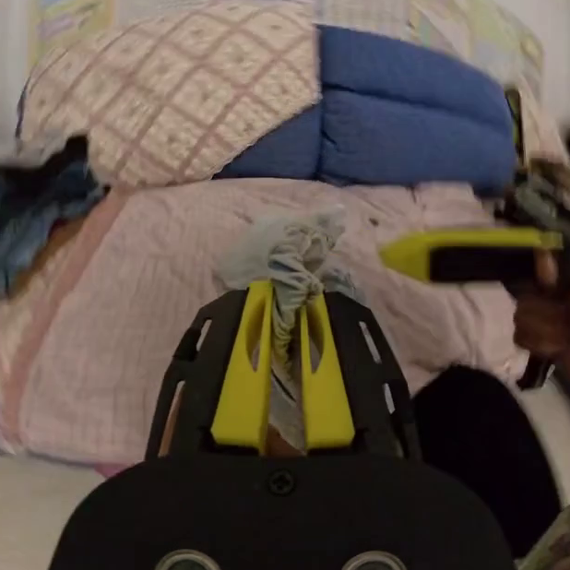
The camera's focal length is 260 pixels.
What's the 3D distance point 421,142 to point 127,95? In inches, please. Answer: 100.9 in or so.
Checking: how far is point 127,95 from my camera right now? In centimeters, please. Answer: Maybe 146.9 cm.
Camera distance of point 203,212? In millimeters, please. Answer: 1582 mm from the camera.
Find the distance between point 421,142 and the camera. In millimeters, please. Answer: Approximately 2017 mm.
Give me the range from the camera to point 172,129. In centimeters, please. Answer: Looks like 164.4 cm.
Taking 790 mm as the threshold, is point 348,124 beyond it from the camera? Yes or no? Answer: Yes.
